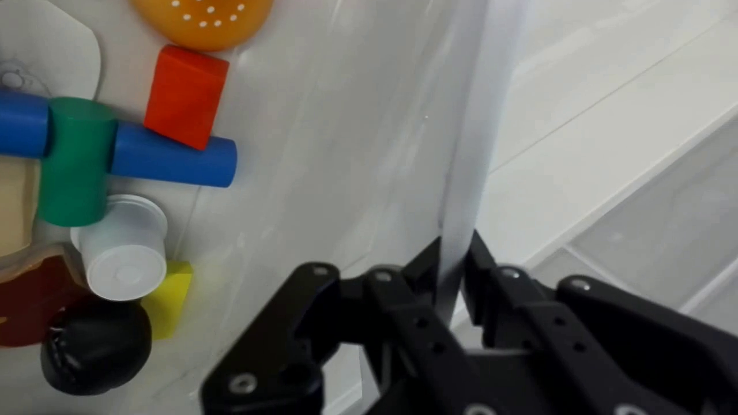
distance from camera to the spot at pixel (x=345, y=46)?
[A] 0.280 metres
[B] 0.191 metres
A
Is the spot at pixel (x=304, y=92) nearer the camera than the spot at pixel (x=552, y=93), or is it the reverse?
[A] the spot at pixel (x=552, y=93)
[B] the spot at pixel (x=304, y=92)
B
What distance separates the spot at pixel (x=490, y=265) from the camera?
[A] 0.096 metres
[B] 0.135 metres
B
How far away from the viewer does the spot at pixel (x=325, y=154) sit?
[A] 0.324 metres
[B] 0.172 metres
A
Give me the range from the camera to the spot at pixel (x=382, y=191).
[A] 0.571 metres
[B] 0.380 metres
B
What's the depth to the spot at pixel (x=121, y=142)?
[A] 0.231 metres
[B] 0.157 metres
A
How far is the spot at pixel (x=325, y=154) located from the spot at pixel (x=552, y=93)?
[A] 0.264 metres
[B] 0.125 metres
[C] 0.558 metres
A
